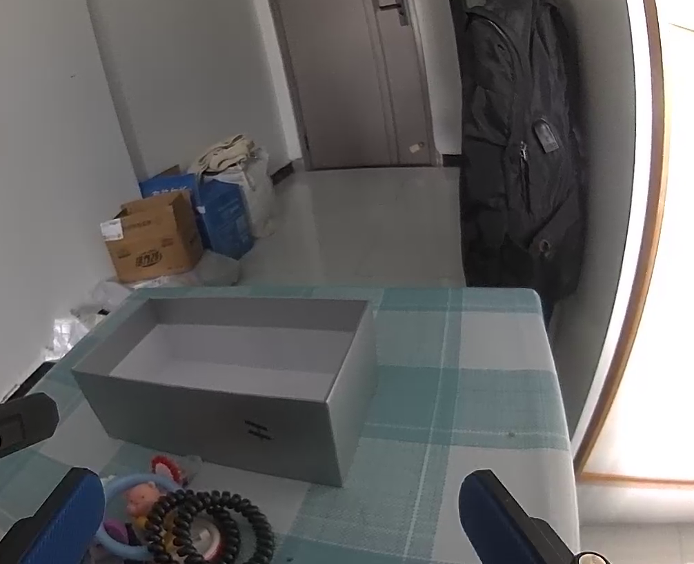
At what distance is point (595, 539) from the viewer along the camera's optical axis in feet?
1.669

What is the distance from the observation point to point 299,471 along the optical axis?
0.214 metres

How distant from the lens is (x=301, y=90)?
249.6 centimetres

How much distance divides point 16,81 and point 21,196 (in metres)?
0.360

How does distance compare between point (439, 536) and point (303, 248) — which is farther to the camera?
point (303, 248)

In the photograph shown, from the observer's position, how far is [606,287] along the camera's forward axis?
0.406 meters

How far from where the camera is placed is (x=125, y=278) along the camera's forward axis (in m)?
1.222

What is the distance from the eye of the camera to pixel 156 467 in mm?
211

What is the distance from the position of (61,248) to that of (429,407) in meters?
1.222

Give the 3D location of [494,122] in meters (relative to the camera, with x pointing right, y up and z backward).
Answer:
(0.176, 0.190, -0.455)

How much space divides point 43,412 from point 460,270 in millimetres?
1299

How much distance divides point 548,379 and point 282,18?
2.678m

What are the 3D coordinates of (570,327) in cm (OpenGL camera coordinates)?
(32.9, -5.4, -55.9)

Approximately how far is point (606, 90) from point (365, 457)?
1.344 feet

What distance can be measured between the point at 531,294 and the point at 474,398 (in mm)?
152

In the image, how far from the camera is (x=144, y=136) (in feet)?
4.716

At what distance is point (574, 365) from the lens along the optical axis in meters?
0.511

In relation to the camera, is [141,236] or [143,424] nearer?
[143,424]

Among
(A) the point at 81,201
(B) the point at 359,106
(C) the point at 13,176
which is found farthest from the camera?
(B) the point at 359,106

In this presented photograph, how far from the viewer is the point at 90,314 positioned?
1098 millimetres

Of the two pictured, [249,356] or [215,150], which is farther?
[215,150]

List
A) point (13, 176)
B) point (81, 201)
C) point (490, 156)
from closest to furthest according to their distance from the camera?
point (490, 156) → point (13, 176) → point (81, 201)

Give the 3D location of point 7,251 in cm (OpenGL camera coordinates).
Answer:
(-90.4, 12.4, -88.8)
